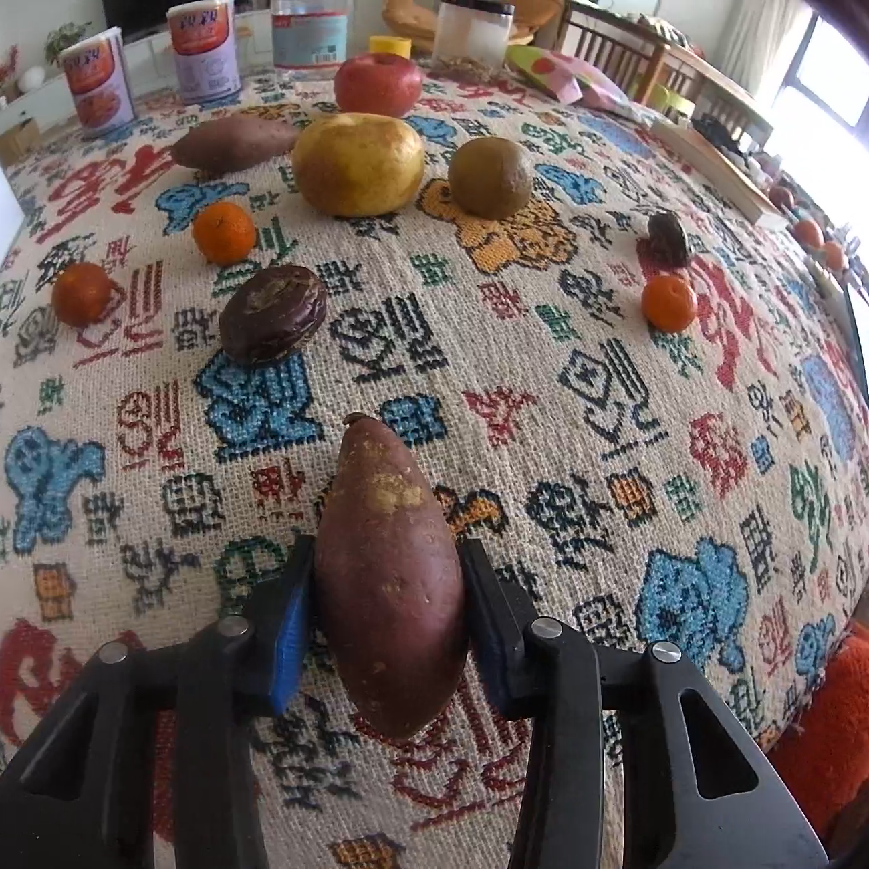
Checking: how far is the kiwi at x=490, y=173 from my camera right now? A rough figure will do. Write numbers in words.
Answer:
Seventeen centimetres.
Estimate the sweet potato at x=386, y=559's real width, not how big it looks in the image. A rough figure will do. Write numbers in words.
Answer:
Four centimetres.
camera to the red apple at x=397, y=91 distance pls
A rough figure will do. Write numbers in words.
Answer:
Twenty-one centimetres.
